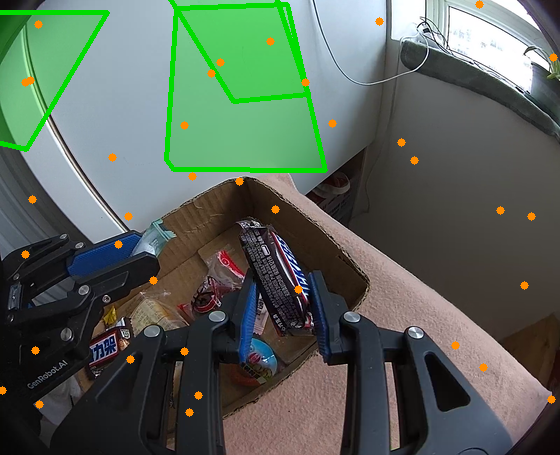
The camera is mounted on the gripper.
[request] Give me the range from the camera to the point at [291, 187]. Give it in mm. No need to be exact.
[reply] The camera is 306 mm from the point at [291, 187].
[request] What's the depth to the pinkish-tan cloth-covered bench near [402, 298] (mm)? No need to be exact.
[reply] Depth: 177 mm.
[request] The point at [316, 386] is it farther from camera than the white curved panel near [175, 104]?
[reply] No.
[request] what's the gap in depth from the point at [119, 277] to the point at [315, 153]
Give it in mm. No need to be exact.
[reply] That's about 316 mm.
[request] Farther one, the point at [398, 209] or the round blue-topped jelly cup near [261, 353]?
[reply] The point at [398, 209], I'd say.
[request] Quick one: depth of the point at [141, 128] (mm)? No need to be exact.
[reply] It's about 164 mm away.
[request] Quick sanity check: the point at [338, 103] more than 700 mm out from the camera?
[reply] No.
